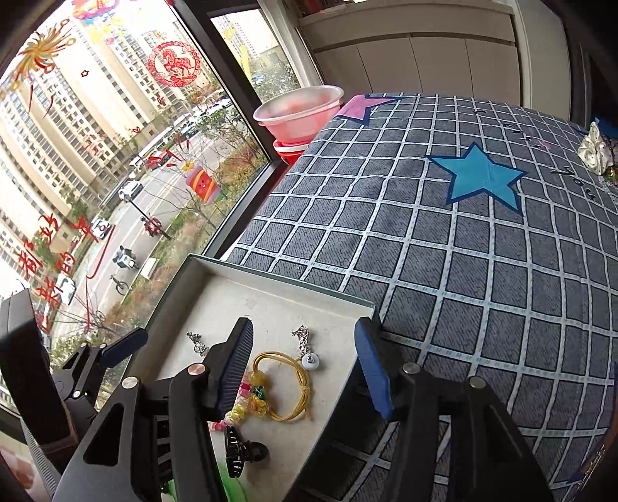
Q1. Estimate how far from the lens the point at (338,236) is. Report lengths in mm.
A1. 225 mm

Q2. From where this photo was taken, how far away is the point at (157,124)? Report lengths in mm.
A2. 655 mm

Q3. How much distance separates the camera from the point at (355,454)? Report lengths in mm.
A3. 116 mm

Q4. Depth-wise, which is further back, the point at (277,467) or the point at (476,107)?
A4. the point at (476,107)

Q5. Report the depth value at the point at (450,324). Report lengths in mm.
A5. 141 mm

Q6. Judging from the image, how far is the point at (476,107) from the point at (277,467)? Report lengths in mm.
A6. 562 mm

